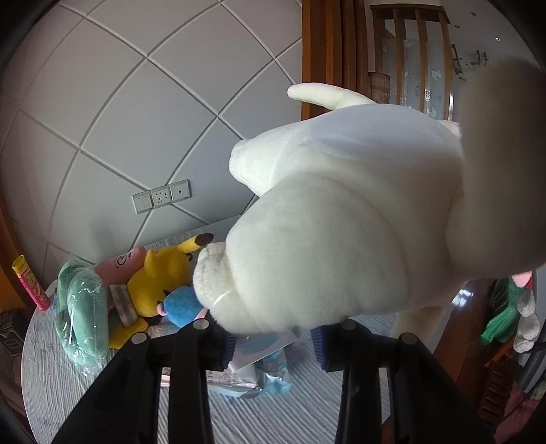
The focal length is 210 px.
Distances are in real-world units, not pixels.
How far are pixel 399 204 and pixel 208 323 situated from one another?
0.091 metres

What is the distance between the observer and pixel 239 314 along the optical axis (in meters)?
0.074

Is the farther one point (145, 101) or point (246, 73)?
point (246, 73)

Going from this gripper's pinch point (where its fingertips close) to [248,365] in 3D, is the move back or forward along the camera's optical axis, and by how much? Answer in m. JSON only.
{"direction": "forward", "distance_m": 0.223}

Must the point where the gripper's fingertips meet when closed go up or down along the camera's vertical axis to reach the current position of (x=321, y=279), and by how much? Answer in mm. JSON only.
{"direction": "up", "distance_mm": 18}

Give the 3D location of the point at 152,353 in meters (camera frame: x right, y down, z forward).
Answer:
(-0.047, 0.048, 0.062)

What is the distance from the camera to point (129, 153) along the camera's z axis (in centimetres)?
62.8

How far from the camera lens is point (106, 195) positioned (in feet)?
2.072

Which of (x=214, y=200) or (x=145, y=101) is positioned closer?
(x=145, y=101)

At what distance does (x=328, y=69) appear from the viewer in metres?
0.814

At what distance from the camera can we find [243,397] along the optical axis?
11.80 inches

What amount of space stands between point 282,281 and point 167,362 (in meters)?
0.058

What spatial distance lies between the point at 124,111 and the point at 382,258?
2.888 ft

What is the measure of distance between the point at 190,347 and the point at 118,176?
0.850 metres

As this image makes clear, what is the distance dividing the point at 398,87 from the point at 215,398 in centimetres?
202.2

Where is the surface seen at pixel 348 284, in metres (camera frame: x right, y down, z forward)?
(0.026, 0.018, 0.066)

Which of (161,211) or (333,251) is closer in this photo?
(333,251)

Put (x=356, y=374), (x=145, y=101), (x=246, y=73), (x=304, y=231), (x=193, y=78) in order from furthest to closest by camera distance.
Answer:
(x=246, y=73) > (x=193, y=78) > (x=145, y=101) > (x=304, y=231) > (x=356, y=374)

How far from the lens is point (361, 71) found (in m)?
0.907

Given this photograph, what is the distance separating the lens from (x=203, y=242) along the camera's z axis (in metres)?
0.516

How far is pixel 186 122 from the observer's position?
2.344 feet

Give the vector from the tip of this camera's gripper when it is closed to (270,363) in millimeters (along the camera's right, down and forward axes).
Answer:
(-4, 239, 241)

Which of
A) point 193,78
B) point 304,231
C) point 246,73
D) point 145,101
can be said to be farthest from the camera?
point 246,73

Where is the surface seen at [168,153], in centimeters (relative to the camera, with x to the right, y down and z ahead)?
(-41.9, -31.4, 73.2)

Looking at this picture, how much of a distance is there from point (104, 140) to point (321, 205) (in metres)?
0.859

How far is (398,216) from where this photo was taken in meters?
0.070

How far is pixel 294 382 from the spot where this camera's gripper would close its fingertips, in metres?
0.348
